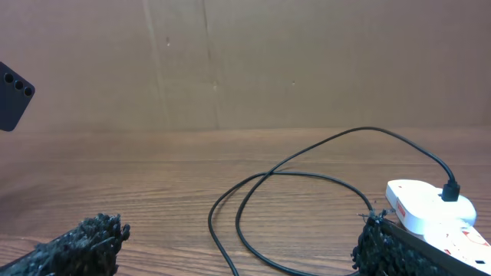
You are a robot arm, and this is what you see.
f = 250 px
From the end effector fingertips to the white adapter it is 27 centimetres.
